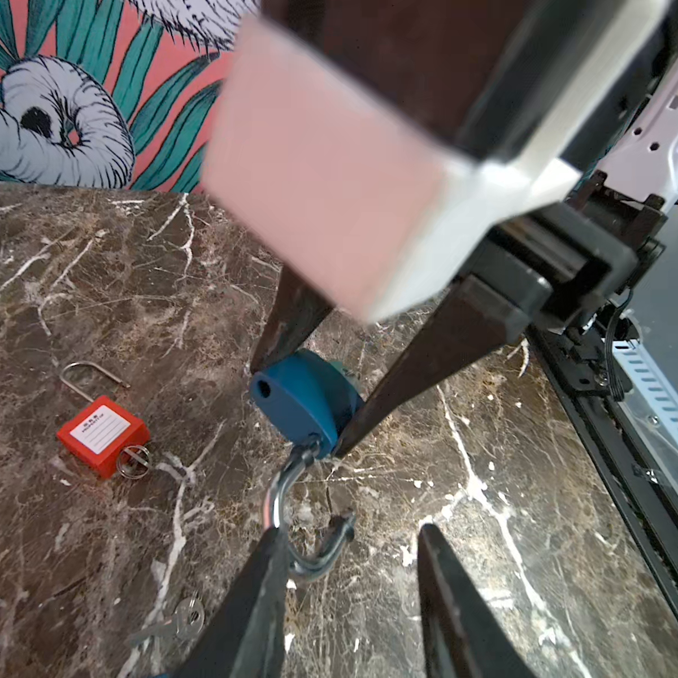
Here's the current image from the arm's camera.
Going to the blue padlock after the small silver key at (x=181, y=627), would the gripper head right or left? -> right
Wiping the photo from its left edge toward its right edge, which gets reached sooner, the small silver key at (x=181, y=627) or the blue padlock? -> the small silver key
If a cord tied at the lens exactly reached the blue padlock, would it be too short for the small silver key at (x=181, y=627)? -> yes
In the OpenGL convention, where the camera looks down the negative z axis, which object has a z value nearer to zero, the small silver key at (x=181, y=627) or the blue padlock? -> the blue padlock
